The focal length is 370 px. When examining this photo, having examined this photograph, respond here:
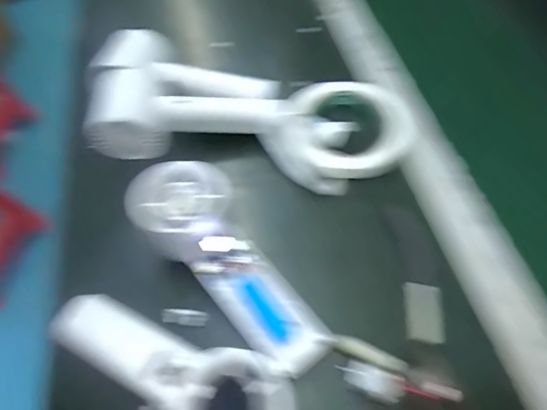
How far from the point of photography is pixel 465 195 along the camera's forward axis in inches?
12.29

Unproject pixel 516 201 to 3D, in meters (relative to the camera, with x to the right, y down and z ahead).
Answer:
(0.305, -0.005, 0.464)

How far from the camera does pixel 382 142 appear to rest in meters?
0.318

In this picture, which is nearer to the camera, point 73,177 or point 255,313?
point 255,313

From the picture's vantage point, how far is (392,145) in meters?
0.315

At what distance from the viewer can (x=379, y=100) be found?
340mm

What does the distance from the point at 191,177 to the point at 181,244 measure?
50mm

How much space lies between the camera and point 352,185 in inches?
12.43

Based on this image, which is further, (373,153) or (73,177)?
(73,177)

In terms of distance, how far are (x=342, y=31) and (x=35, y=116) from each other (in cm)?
124.0

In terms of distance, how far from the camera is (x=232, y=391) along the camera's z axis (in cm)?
19.5

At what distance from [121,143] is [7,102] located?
1.208 meters

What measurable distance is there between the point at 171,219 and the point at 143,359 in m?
0.090

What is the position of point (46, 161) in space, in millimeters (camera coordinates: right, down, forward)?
(-737, -142, 1198)

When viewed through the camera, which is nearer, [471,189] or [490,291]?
[490,291]

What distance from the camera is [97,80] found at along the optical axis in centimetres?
30.8

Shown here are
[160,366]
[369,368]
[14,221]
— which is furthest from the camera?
[14,221]

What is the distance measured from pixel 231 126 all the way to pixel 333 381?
0.224 metres

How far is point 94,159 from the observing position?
3.878 ft

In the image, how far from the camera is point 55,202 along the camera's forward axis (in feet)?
4.162

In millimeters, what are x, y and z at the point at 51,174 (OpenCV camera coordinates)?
(-736, -103, 1221)

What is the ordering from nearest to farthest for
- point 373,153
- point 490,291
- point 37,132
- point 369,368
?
point 369,368, point 490,291, point 373,153, point 37,132
